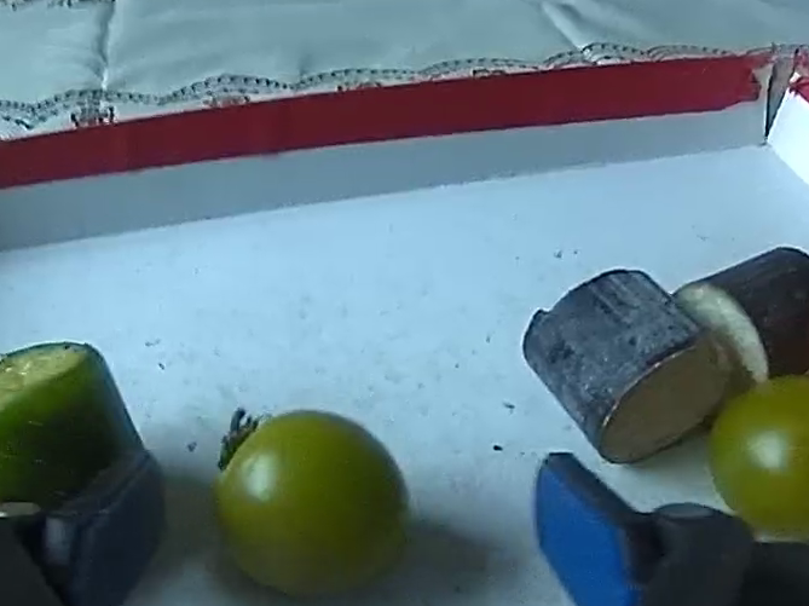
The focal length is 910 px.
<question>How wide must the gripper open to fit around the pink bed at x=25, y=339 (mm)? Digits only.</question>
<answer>pink bed not visible</answer>
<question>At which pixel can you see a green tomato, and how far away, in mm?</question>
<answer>x=312, y=502, 144 mm</answer>
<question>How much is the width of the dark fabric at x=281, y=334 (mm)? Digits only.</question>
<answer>no dark fabric visible</answer>
